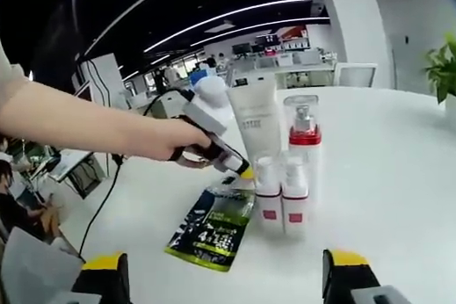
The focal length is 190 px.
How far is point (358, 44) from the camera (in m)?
1.487
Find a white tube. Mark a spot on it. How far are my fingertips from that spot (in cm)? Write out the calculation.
Where the fingertips would meet: at (240, 247), depth ≈ 12.8 cm
White tube: at (253, 101), depth ≈ 20.2 cm
Ahead = object depth − fingertip depth = 20.2 − 12.8 = 7.4 cm
Right of the fingertips ≈ 2.2 cm
Down from the fingertips ≈ -13.7 cm
Total distance = √(ahead² + right² + down²) = √(7.4² + 2.2² + (-13.7)²) = 15.7 cm
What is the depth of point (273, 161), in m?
0.184
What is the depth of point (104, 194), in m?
0.502
